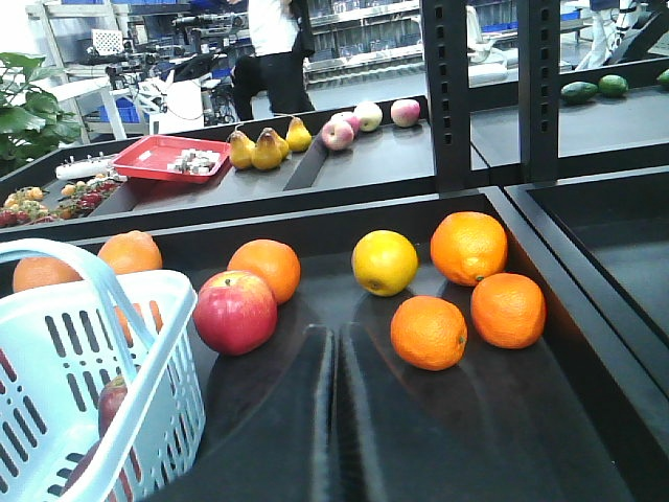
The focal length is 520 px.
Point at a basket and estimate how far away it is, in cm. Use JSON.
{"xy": [64, 345], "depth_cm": 49.5}
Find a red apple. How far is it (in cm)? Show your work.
Pixel: (338, 135)
Opposite edges: (333, 120), (343, 149)
Apparent span = √((343 - 333)² + (149 - 120)²) = 31 px
Physical span ≈ 7.7 cm
Distance from the camera = focal length × physical span / apparent span = 520 × 7.7 / 31 = 129.2 cm
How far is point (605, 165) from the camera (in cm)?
81.9
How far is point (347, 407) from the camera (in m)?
0.094
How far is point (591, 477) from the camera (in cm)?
39.0
